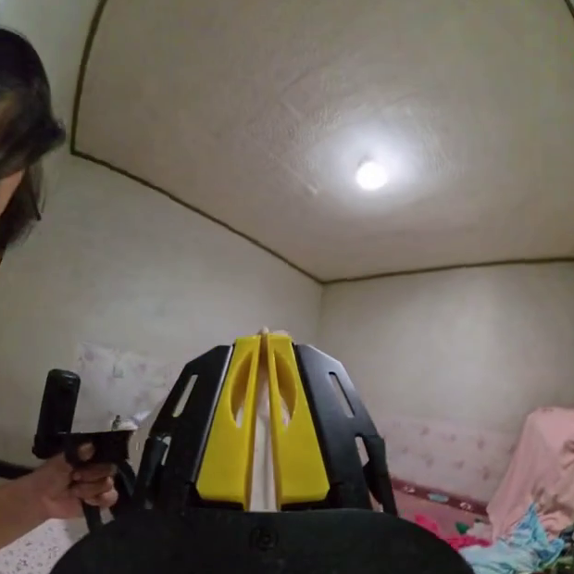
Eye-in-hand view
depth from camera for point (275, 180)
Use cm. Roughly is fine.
232 cm
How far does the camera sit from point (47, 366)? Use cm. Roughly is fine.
168 cm
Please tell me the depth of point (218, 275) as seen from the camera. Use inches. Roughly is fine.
116 in
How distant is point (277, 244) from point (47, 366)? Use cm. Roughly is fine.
290 cm
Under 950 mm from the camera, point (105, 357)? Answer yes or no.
no
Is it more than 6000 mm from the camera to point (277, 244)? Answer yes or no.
no
